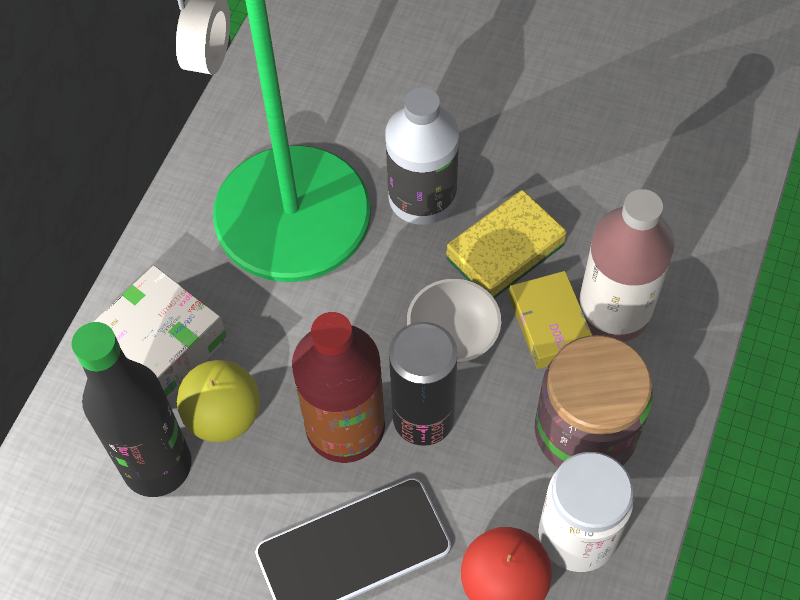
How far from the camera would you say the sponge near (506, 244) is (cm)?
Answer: 113.9cm.
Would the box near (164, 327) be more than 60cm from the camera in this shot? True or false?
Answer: True.
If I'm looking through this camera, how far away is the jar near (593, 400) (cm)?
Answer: 97.9cm.
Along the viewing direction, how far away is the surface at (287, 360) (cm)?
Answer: 111.5cm.
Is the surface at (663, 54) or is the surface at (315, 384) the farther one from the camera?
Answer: The surface at (663, 54).
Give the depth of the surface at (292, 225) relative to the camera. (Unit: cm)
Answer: 116.6cm.
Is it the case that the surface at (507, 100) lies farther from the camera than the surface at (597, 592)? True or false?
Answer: True.
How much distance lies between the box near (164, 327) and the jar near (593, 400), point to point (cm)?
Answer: 37.2cm.
